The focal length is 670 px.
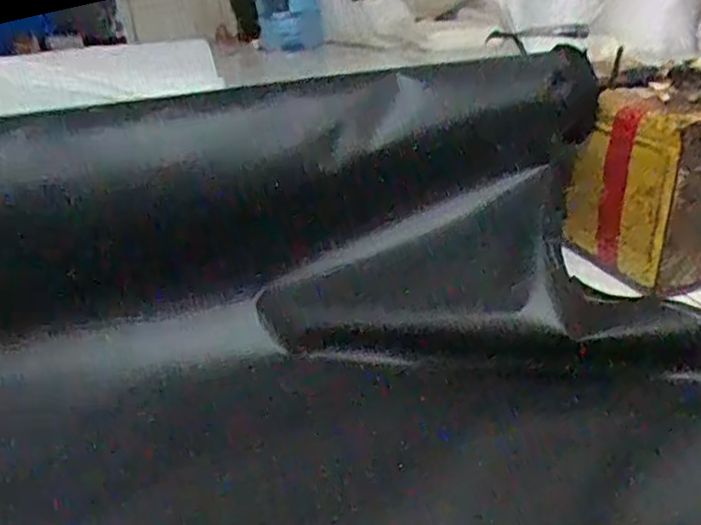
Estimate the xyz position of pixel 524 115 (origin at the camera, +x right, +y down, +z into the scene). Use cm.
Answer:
(22.6, -18.9, 84.9)

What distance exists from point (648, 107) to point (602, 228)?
0.17 m

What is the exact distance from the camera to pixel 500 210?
853mm

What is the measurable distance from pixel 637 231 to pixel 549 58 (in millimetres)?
273

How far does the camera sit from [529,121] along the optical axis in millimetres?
857

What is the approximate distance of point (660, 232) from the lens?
81.4 centimetres

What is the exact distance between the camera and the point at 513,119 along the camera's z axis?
0.84 m

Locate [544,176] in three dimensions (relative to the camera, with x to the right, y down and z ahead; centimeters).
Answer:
(25.1, -11.1, 84.9)

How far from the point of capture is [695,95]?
0.87 metres

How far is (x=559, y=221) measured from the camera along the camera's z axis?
0.86 metres

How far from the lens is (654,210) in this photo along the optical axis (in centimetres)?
81.5

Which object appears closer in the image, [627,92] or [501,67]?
[501,67]

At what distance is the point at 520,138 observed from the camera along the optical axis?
820mm

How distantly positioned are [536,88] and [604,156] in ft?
0.46

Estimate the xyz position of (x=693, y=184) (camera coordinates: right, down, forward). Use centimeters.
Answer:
(42.3, -9.5, 80.1)

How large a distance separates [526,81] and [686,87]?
216 mm

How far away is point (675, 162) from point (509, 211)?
0.21 meters

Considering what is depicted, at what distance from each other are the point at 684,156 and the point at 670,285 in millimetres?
169

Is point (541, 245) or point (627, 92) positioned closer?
point (541, 245)

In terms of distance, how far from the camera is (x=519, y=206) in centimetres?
86.1
